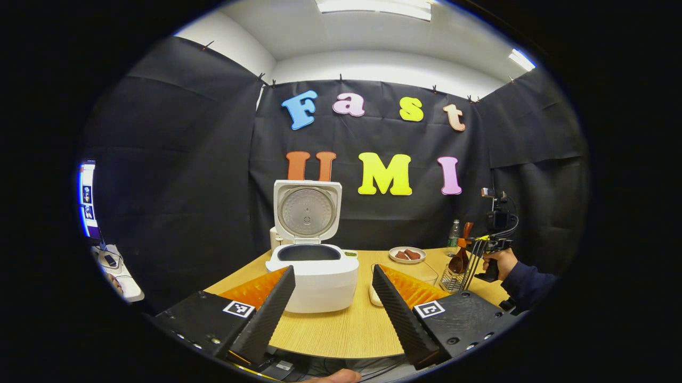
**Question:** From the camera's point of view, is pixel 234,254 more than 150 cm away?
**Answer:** No

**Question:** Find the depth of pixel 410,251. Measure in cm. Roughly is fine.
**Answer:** 76 cm or so.

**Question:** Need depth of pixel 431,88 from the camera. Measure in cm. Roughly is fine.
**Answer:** The camera is 92 cm from pixel 431,88.

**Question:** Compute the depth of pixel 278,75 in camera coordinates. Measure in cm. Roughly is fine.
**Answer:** I'd say 99 cm.

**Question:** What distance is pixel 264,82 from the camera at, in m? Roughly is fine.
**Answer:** It's 0.91 m away.

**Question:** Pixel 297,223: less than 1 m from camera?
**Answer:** Yes

